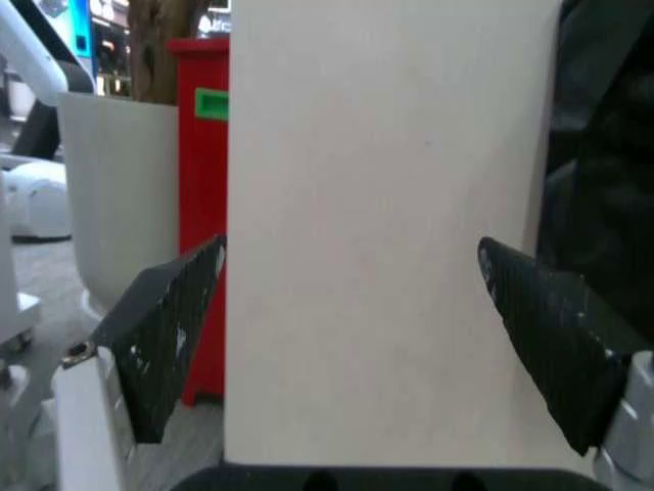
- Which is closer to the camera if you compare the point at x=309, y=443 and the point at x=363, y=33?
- The point at x=363, y=33.
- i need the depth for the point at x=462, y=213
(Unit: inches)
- 17.1 inches.
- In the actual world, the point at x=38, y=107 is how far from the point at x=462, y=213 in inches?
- 74.7 inches.
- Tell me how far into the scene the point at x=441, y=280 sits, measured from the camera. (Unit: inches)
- 17.9 inches.
